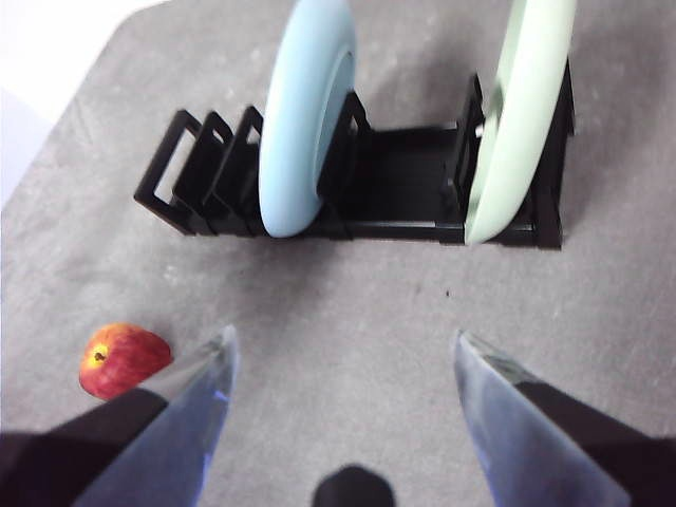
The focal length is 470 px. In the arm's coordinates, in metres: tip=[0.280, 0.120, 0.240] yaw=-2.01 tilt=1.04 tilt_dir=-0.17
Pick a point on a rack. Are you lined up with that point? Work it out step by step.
Rack: pixel (391, 180)
Where the gripper would land if lowered vertically: (484, 482)
Gap right in the image ≈ -0.043 m
Gap up in the image ≈ 0.255 m
Image right, in the arm's axes = (cos(yaw), sin(yaw)) = (cos(-2.01), sin(-2.01)) = (-0.425, -0.905)
Image up, in the arm's axes = (-sin(yaw), cos(yaw)) = (0.905, -0.425)
Move = gap right × image right + gap up × image up = -0.043 × (-0.425, -0.905) + 0.255 × (0.905, -0.425) = (0.249, -0.069) m
Target = tip + move = (0.280, 0.120) + (0.249, -0.069) = (0.529, 0.051) m
Length of the move = √(0.249² + (-0.069)²) = 0.258 m
Lined up (within 0.02 m)? 0.258 ≥ 0.02, so no
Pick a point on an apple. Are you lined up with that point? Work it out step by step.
Apple: pixel (123, 358)
Where the gripper would land if lowered vertically: (484, 482)
Gap right in the image ≈ -0.281 m
Gap up in the image ≈ 0.103 m
Image right, in the arm's axes = (cos(yaw), sin(yaw)) = (cos(-2.01), sin(-2.01)) = (-0.425, -0.905)
Image up, in the arm's axes = (-sin(yaw), cos(yaw)) = (0.905, -0.425)
Move = gap right × image right + gap up × image up = -0.281 × (-0.425, -0.905) + 0.103 × (0.905, -0.425) = (0.213, 0.211) m
Target = tip + move = (0.280, 0.120) + (0.213, 0.211) = (0.493, 0.331) m
Length of the move = √(0.213² + 0.211²) = 0.300 m
Lined up (within 0.02 m)? 0.300 ≥ 0.02, so no
